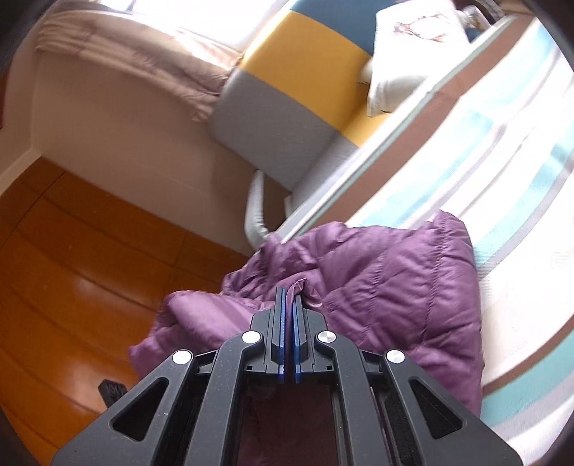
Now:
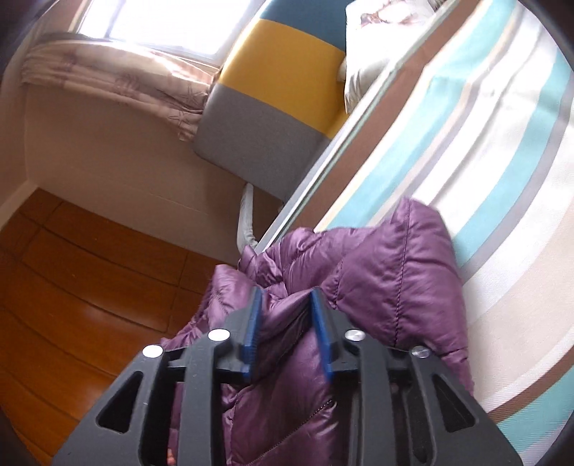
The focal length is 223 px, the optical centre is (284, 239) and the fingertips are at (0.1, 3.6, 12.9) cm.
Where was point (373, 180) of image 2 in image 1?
[407, 189]
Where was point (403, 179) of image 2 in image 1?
[434, 192]
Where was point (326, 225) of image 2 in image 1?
[359, 222]
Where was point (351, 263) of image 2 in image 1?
[395, 254]
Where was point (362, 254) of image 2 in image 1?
[407, 248]
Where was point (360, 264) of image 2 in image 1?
[405, 255]
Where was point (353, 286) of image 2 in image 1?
[397, 271]
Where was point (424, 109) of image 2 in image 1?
[457, 136]
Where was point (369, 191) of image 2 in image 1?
[403, 198]
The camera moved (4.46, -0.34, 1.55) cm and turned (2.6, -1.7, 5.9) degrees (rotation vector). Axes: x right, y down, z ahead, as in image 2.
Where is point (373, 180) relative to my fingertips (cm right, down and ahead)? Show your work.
Match in image 1: (407, 189)
Lens distortion: too large to triangulate
Depth ≈ 17.9 cm
Right of the camera ≈ 7.8 cm
Down from the camera ≈ -5.2 cm
Offset = (right, down, depth) - fingertips = (7.8, -5.2, 17.9) - (0.1, 3.6, 12.9) = (7.7, -8.8, 5.0) cm
Between the fingers? no
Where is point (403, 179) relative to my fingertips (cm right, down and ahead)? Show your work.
Match in image 1: (434, 192)
Lens distortion: too large to triangulate
Depth ≈ 14.4 cm
Right of the camera ≈ 8.8 cm
Down from the camera ≈ -4.5 cm
Offset = (right, down, depth) - fingertips = (8.8, -4.5, 14.4) - (0.1, 3.6, 12.9) = (8.7, -8.1, 1.5) cm
Between the fingers? no
